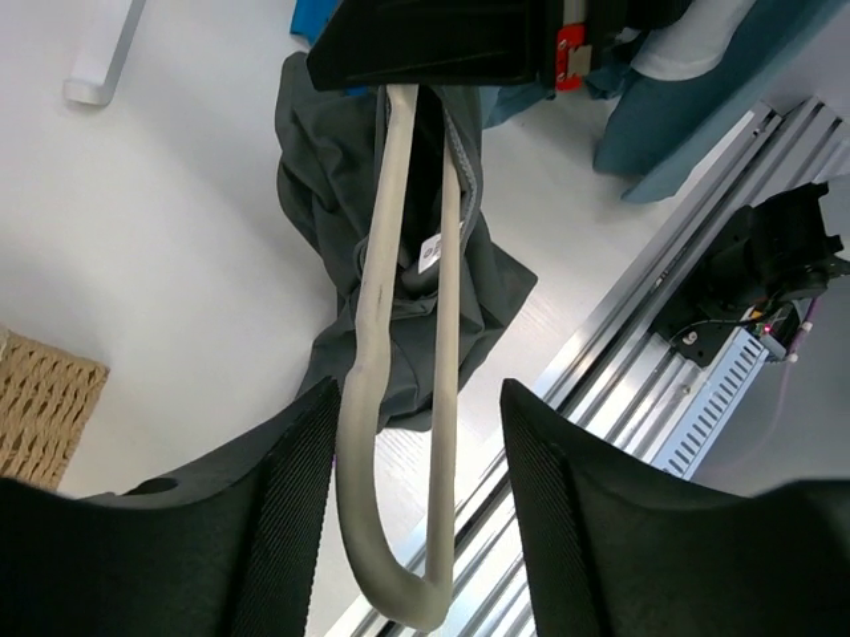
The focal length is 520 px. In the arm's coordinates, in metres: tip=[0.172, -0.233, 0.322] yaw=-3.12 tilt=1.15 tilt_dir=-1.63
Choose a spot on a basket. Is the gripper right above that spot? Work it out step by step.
Basket: at (51, 388)
Going straight down, the gripper lands at: (357, 443)
Offset right in the image ~ -0.217 m
Offset up in the image ~ 0.030 m
Image right, in the arm's axes = (cos(yaw), sin(yaw)) = (cos(-3.12), sin(-3.12)) = (-1.000, -0.022)
Image up, in the arm's axes = (-sin(yaw), cos(yaw)) = (0.022, -1.000)
Move = offset right * image right + offset up * image up = -0.217 * (-1.000, -0.022) + 0.030 * (0.022, -1.000) = (0.218, -0.025) m
Target = tip + move = (0.172, -0.233) + (0.218, -0.025) = (0.390, -0.258) m
Distance to move = sqrt(0.218**2 + (-0.025)**2) = 0.219 m
Lined up (within 0.02 m)? 0.219 >= 0.02, so no
